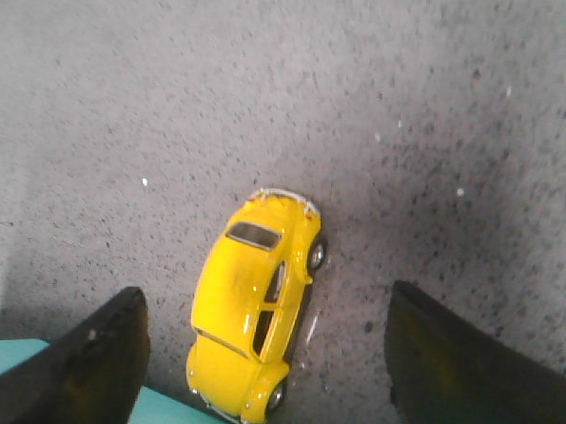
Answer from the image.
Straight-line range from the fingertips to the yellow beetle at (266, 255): 9 cm.
